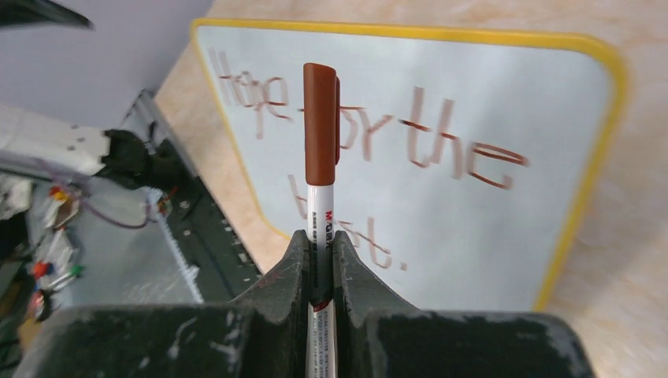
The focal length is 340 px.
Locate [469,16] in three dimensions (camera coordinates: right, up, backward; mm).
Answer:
(168, 216, -418)

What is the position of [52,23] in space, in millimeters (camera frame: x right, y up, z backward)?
(-180, 108, -215)

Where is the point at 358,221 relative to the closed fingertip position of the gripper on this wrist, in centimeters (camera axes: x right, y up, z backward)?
(2.7, -0.8, -17.6)

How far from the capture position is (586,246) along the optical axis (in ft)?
1.02

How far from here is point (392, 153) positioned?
243 mm

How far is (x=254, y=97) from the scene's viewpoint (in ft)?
1.06

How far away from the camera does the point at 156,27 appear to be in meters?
0.76

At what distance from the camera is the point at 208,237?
583 millimetres

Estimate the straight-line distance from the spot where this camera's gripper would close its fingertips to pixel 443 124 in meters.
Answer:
0.10

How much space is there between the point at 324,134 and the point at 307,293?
57mm

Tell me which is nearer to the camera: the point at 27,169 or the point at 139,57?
the point at 139,57

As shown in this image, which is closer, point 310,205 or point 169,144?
point 310,205

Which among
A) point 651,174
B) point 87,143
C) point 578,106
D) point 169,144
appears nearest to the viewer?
point 578,106

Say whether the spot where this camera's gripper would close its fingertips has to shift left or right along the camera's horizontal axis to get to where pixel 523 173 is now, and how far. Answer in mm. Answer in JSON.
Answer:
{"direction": "right", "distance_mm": 107}

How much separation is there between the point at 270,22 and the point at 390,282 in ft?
0.86

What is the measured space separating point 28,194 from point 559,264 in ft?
4.66

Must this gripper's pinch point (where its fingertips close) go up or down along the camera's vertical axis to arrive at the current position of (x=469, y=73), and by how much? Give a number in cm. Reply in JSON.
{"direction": "up", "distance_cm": 8.1}

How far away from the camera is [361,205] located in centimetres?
30.6

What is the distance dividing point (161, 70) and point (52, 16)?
0.69 m

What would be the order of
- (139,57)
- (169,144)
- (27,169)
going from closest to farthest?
(169,144), (139,57), (27,169)

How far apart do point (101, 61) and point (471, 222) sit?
0.85 meters

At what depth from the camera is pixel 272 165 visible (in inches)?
14.82

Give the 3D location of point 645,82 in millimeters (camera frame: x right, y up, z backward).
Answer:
(288, 101, -312)

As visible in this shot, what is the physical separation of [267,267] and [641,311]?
0.42m

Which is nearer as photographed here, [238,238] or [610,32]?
[610,32]

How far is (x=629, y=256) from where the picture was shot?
0.29 m

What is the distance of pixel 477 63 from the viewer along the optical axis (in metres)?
0.17
